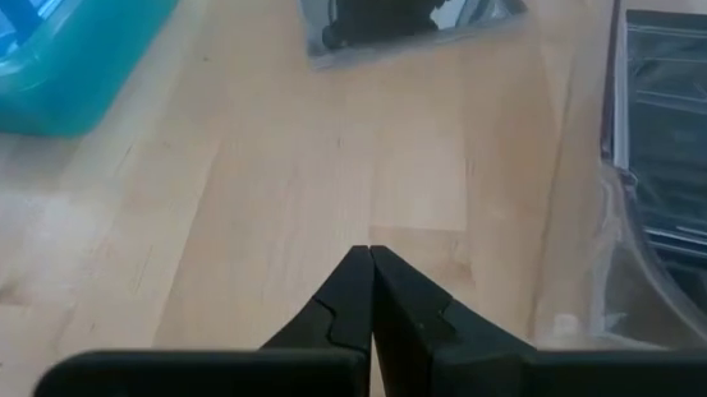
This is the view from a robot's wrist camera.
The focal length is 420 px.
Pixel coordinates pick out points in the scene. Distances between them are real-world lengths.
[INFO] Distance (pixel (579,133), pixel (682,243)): 7 cm.
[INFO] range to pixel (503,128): 23 cm.
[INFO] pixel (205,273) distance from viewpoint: 19 cm.
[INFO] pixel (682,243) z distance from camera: 18 cm.
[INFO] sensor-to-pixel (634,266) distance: 18 cm.
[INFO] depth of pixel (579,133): 22 cm.
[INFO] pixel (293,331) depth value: 6 cm.
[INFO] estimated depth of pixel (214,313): 18 cm.
